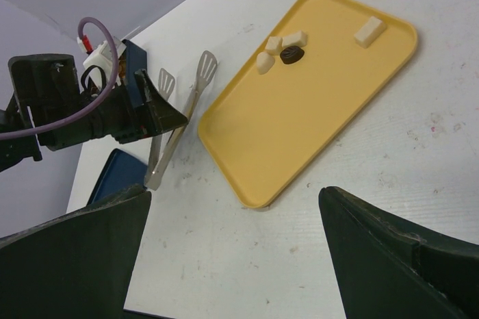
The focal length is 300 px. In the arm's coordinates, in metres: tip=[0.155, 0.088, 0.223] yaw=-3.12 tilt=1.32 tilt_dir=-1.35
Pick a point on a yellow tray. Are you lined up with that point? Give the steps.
Yellow tray: pixel (280, 111)
Where the gripper would land, going straight down: (364, 234)
Error right in the image ≈ -0.093 m
Error up in the image ≈ 0.182 m
Image right, in the arm's axes = (cos(yaw), sin(yaw)) = (cos(-3.12), sin(-3.12)) = (-1.000, -0.022)
Image up, in the arm's axes = (-sin(yaw), cos(yaw)) = (0.022, -1.000)
Move = error right * image right + error up * image up = -0.093 * (-1.000, -0.022) + 0.182 * (0.022, -1.000) = (0.097, -0.180) m
New position = tip + move = (0.155, 0.088) + (0.097, -0.180) = (0.252, -0.092) m
Distance to move = sqrt(0.097^2 + (-0.180)^2) = 0.204 m
Lined up (within 0.02 m)? 0.204 >= 0.02, so no
